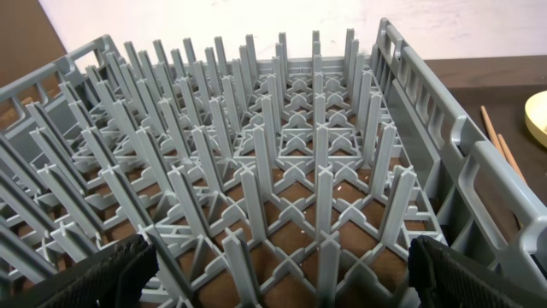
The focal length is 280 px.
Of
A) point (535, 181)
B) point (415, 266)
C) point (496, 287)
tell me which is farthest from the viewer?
point (535, 181)

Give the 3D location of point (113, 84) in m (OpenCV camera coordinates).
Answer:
(-0.289, -0.125, 0.490)

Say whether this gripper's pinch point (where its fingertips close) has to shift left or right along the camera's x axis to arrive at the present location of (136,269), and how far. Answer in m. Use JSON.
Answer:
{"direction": "left", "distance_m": 0.043}

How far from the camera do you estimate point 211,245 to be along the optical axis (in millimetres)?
231

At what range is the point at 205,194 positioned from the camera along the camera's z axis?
27.9 cm

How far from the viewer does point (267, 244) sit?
0.760 ft

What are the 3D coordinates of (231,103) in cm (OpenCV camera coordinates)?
(-5.5, -6.2, 34.3)

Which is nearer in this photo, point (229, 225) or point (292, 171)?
point (229, 225)

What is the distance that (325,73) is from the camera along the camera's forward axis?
50.5cm

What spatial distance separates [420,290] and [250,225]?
6.01 inches

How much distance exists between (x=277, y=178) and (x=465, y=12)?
1.556 ft

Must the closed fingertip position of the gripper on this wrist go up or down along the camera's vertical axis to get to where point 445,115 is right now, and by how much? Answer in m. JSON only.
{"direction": "up", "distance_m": 0.066}

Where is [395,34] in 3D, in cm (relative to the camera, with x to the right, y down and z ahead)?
(16.0, -16.1, 37.0)

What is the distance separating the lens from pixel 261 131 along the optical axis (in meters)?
0.23

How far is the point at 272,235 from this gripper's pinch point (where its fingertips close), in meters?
0.16

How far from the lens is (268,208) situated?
27.5 centimetres

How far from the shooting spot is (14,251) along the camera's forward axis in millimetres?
184

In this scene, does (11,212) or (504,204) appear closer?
(504,204)

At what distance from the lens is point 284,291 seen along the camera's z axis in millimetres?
211

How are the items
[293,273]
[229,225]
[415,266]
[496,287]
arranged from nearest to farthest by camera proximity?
[496,287] → [415,266] → [293,273] → [229,225]

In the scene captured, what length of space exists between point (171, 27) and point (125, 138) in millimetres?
292

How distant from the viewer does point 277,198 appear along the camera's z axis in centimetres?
26.8

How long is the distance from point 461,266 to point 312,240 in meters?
0.18

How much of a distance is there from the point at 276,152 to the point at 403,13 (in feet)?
1.28

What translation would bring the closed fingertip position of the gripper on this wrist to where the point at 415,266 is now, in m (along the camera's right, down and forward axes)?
(0.048, 0.004, -0.003)

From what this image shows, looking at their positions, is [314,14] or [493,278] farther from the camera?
[314,14]

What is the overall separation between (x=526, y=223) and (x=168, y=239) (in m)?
0.25
